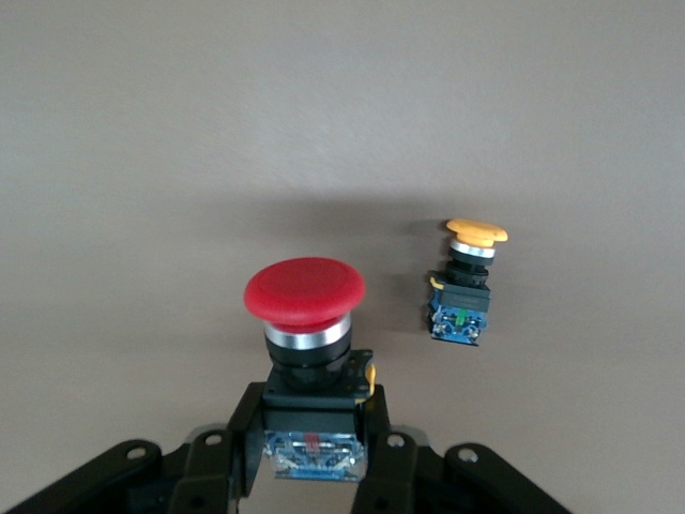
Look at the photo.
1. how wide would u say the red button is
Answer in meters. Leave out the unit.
0.038
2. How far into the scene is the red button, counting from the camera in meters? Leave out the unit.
0.128
